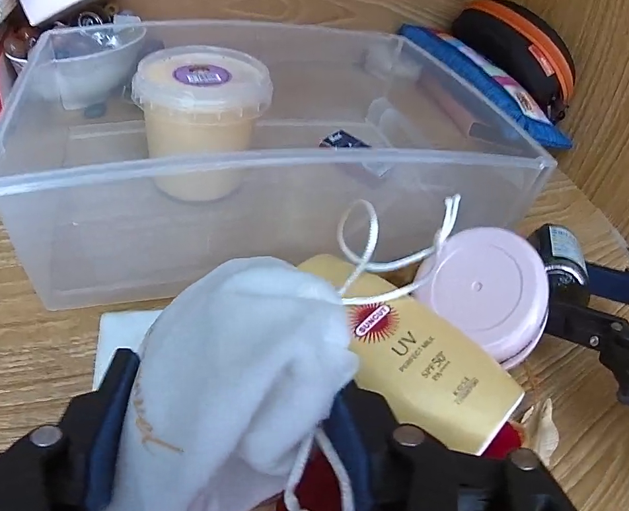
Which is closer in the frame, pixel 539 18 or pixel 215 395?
pixel 215 395

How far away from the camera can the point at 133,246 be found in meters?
0.132

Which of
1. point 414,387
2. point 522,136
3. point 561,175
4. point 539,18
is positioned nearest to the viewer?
point 414,387

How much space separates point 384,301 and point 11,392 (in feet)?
0.477

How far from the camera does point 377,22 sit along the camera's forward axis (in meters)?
0.392

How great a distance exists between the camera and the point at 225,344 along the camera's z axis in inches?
3.38

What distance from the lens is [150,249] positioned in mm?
137

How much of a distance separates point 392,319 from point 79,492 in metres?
0.111

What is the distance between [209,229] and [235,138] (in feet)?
0.198

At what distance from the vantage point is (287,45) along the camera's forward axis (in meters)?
0.246

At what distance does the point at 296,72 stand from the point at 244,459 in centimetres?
25.2

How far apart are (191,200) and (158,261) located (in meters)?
0.033

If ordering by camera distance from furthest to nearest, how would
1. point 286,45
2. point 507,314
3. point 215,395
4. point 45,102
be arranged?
point 286,45 > point 45,102 > point 507,314 > point 215,395

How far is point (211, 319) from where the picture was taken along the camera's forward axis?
0.294 feet

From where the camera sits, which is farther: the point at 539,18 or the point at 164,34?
the point at 539,18

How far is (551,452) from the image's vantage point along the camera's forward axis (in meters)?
0.144

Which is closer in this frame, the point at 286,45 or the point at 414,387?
the point at 414,387

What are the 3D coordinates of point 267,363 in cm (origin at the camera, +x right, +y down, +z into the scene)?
(-0.9, 2.3, 8.4)

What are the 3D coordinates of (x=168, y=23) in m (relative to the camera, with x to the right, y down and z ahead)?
(-0.081, -0.141, 0.204)

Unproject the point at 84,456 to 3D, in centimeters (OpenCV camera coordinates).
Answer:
(-4.3, 4.0, 6.3)

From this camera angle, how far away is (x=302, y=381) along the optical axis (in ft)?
0.286

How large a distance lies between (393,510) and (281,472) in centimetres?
3.3

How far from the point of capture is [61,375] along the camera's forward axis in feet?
0.416
